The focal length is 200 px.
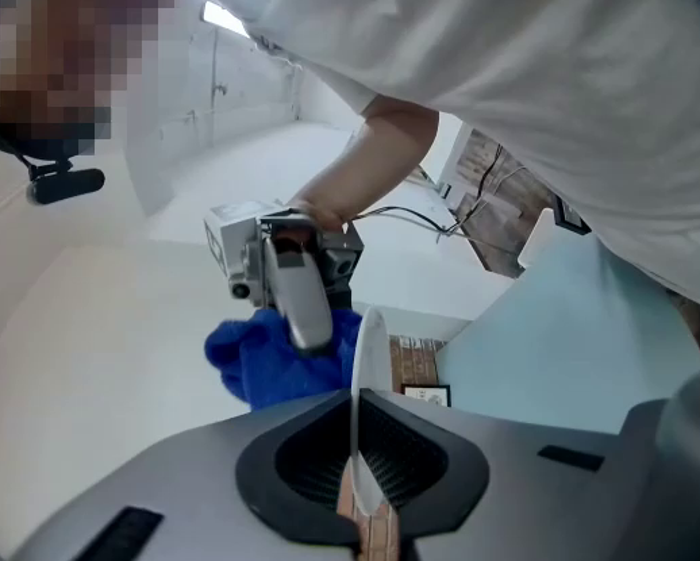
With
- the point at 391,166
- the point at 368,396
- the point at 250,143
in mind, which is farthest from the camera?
the point at 250,143

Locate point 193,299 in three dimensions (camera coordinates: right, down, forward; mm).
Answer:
(-604, 68, 679)

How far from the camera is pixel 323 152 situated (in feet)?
6.83

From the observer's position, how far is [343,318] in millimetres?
134

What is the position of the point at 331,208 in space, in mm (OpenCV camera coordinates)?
(-21, -84, 231)

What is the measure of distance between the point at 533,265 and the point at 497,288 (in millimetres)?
663

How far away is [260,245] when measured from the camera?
16.0 centimetres

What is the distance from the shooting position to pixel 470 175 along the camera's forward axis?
1.75 metres

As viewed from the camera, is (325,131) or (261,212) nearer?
(261,212)

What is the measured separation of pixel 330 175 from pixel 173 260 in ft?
2.53

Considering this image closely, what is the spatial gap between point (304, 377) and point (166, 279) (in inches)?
37.96

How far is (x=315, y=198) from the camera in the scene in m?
0.23

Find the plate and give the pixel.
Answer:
(365, 362)

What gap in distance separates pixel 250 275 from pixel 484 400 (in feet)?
2.46

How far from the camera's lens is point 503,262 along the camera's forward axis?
1.40 m

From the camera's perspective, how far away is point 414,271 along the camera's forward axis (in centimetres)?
96.8

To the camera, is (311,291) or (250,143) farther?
(250,143)

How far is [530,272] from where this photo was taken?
48.3 cm
